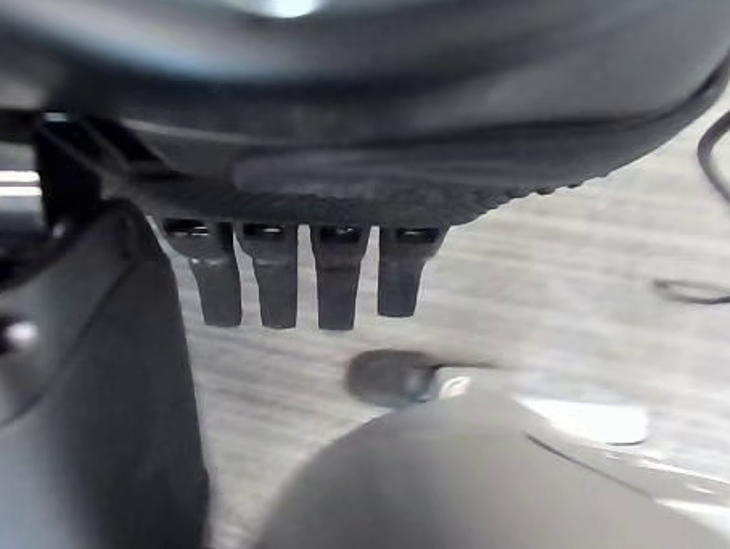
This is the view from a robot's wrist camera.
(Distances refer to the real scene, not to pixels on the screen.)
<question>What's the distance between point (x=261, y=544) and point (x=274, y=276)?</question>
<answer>About 6.1cm.</answer>
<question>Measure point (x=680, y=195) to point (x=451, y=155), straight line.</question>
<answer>About 62.7cm.</answer>
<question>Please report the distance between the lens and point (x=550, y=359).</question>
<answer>About 60.6cm.</answer>
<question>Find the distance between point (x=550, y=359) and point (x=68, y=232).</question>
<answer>About 61.7cm.</answer>
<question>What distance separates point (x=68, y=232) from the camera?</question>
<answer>About 5.7cm.</answer>
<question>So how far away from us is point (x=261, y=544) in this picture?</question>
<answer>About 9.2cm.</answer>
